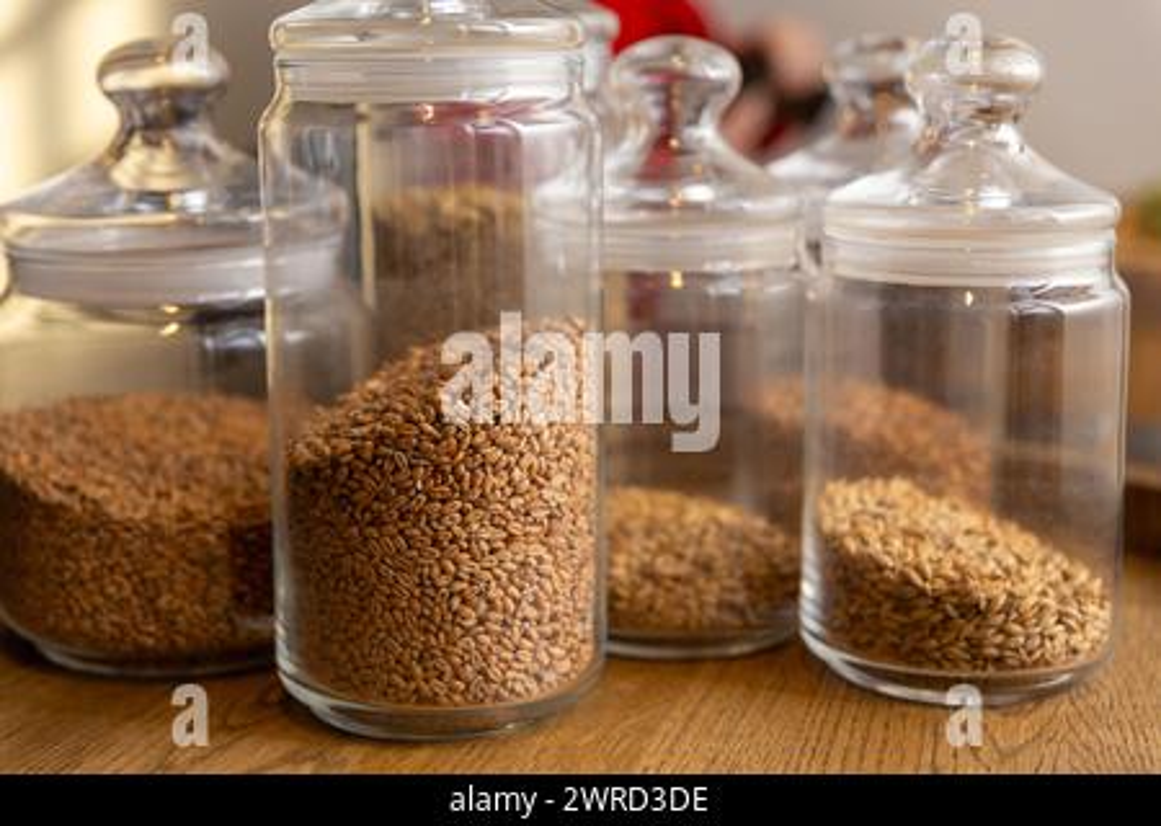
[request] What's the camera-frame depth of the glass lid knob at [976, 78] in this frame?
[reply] 80.6 cm.
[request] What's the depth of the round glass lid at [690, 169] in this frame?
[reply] 87.1 cm.
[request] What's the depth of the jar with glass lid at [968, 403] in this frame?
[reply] 86.7 cm.
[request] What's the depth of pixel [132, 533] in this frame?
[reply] 82.2 cm.
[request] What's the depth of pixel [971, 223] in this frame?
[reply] 79.5 cm.
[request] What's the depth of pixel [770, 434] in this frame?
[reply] 90.0 cm.
